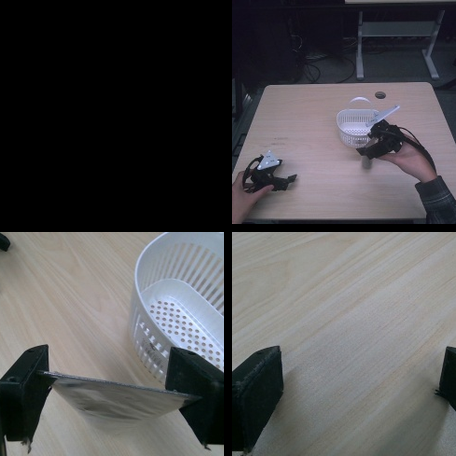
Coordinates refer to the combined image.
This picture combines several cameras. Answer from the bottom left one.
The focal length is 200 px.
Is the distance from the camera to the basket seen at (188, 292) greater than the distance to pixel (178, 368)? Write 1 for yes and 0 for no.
1

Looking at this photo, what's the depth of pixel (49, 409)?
~22.6 cm.

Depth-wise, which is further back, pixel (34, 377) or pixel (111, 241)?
Pixel (111, 241).

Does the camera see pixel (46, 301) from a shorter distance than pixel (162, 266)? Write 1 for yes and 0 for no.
0

